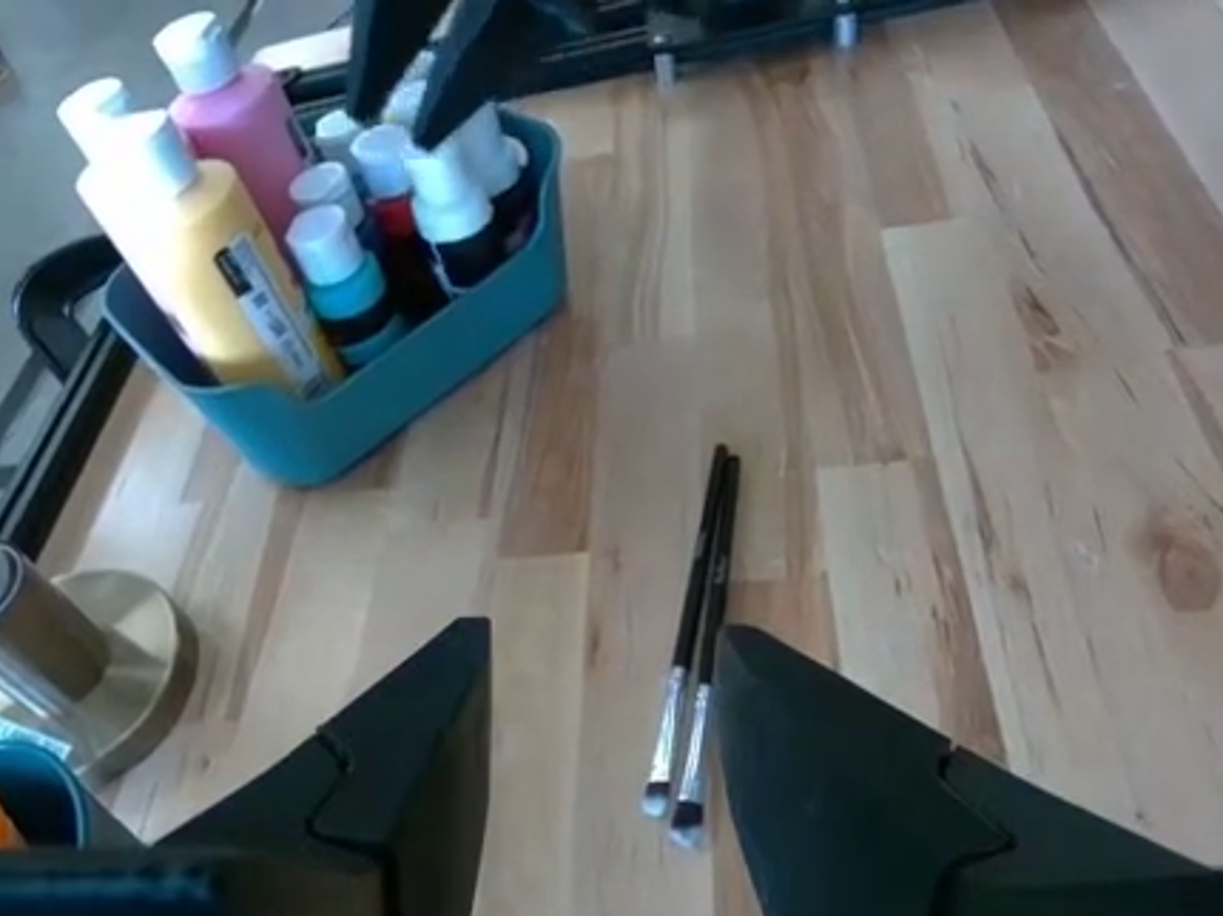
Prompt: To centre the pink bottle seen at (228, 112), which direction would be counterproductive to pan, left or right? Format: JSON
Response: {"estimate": "right"}

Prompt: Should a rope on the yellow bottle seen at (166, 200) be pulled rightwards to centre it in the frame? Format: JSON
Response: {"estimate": "yes"}

